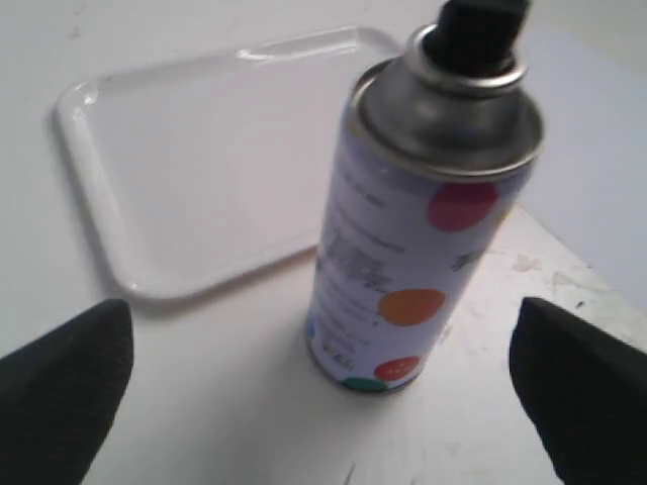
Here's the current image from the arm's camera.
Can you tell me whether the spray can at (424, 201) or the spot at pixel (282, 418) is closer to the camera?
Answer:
The spray can at (424, 201)
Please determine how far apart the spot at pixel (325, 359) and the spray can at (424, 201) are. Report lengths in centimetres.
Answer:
11 cm
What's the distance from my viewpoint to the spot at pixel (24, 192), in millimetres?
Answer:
280 mm
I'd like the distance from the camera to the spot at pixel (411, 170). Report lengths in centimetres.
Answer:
13 cm
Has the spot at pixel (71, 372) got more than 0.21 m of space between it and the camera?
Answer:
No
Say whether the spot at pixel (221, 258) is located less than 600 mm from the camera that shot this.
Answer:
Yes
